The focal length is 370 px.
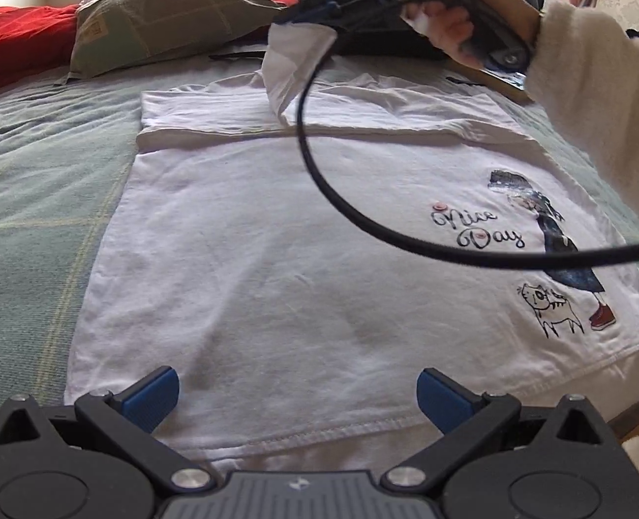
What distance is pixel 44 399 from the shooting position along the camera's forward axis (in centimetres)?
12.7

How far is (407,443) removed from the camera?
0.486 feet

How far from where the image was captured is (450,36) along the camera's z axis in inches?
8.98

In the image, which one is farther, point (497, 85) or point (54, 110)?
point (497, 85)

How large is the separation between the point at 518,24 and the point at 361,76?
310 mm

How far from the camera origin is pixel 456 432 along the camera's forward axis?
7.4cm

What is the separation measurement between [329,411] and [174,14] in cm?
70.2

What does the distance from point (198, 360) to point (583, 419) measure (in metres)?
0.152

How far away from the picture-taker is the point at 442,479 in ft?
0.194

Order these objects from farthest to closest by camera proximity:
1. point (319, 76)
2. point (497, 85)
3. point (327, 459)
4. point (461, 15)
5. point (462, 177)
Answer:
point (497, 85)
point (319, 76)
point (462, 177)
point (461, 15)
point (327, 459)

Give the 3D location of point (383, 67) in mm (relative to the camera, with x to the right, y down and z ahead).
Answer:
(119, -348, 594)

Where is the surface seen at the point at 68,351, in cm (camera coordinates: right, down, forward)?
(-12.4, 4.4, 14.7)

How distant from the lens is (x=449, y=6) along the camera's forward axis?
21.6 centimetres

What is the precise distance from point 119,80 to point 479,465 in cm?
63.9

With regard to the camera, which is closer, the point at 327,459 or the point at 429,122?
the point at 327,459

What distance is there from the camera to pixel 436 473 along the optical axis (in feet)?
0.195

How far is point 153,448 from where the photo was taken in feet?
0.212

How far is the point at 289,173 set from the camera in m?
0.277

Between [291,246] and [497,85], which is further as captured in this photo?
[497,85]

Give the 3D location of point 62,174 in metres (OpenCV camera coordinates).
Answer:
(-0.228, -0.081, 0.263)

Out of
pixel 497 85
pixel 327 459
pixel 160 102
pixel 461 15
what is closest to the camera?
pixel 327 459

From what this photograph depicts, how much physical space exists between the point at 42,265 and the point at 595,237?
467 millimetres

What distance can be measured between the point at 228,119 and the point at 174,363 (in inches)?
10.42
